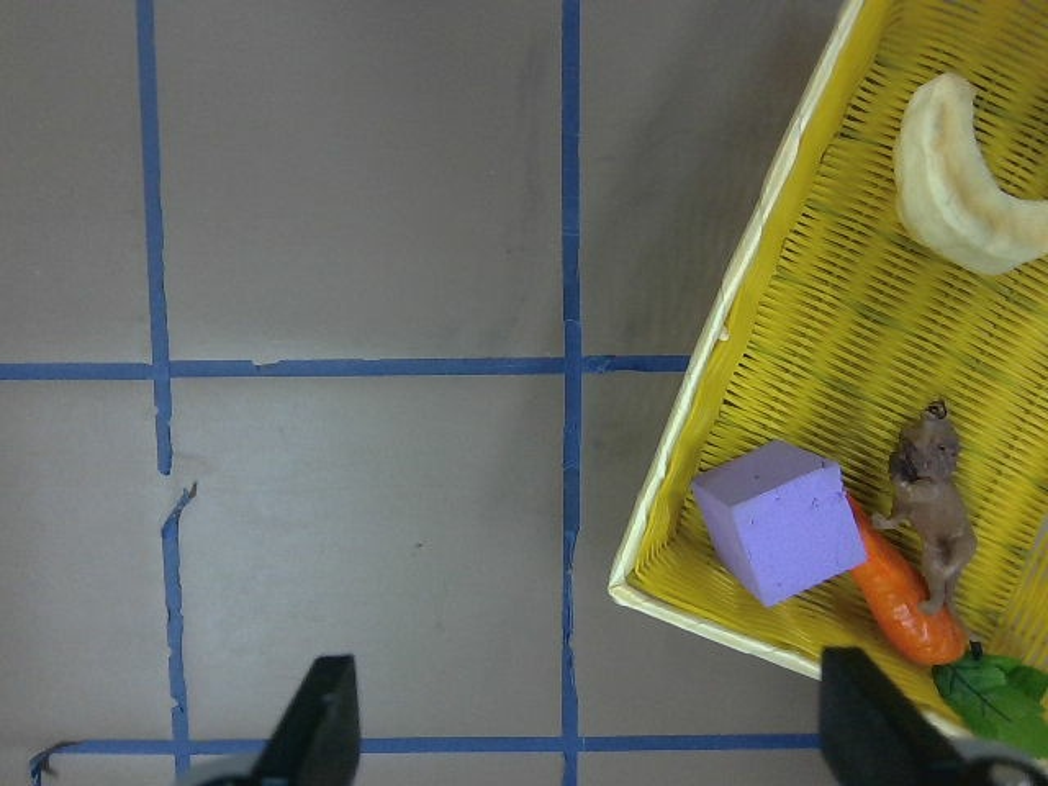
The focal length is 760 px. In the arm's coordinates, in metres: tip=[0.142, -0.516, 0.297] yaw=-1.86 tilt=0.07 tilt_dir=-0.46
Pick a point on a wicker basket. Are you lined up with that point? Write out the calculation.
Wicker basket: pixel (842, 326)
Going straight down, the gripper lands at: (546, 471)
Gap right in the image ~ 0.174 m
Gap up in the image ~ 0.083 m
Image right, in the arm's axes = (cos(yaw), sin(yaw)) = (cos(-1.86), sin(-1.86)) = (-0.285, -0.958)
Image up, in the arm's axes = (-sin(yaw), cos(yaw)) = (0.958, -0.285)
Move = gap right * image right + gap up * image up = 0.174 * (-0.285, -0.958) + 0.083 * (0.958, -0.285) = (0.030, -0.190) m
Goal = tip + move = (0.142, -0.516) + (0.030, -0.190) = (0.172, -0.706) m
Length of the move = sqrt(0.030**2 + (-0.190)**2) = 0.192 m
Lined up (within 0.02 m)? 0.192 >= 0.02, so no
